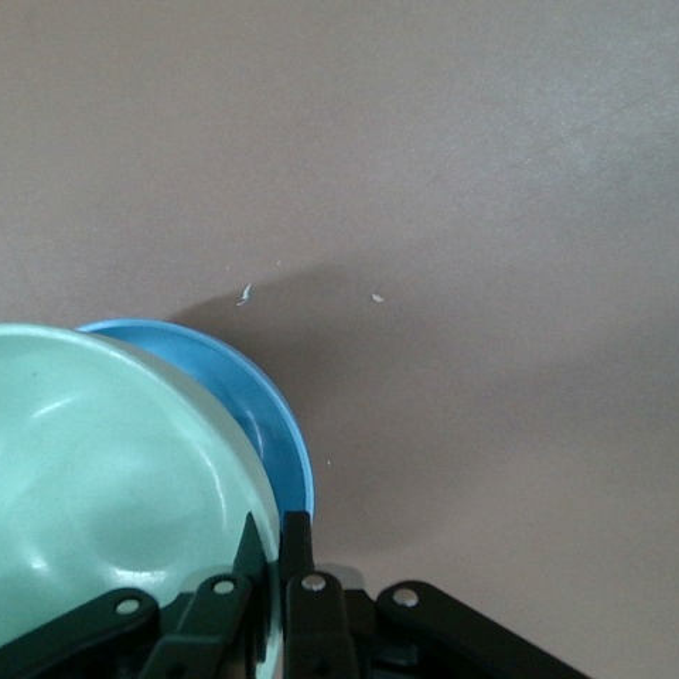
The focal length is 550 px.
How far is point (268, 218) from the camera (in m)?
0.24
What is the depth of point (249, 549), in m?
0.14
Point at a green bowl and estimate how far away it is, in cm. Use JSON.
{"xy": [47, 467], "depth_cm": 18.0}
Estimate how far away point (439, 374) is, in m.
0.25
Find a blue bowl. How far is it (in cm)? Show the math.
Location: (235, 381)
Edges: (135, 318), (311, 478)
Apparent span = √((311 - 135)² + (478 - 318)²) = 238 px
Real span ≈ 9.2 cm
Depth = focal length × real span / apparent span = 550 × 9.2 / 238 = 21.3 cm
